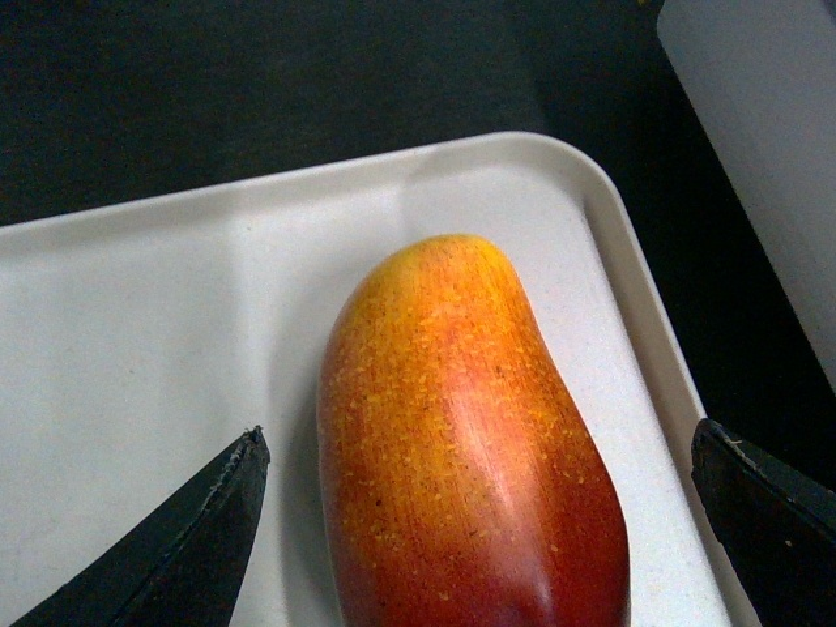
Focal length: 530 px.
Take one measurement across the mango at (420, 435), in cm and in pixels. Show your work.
True span: about 5.5 cm
Edges: (320, 440), (585, 428)
Span in pixels = sqrt((585 - 320)^2 + (440 - 428)^2) = 265 px
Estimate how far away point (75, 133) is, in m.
0.201
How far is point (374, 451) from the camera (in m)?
0.100
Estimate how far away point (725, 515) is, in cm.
9.0
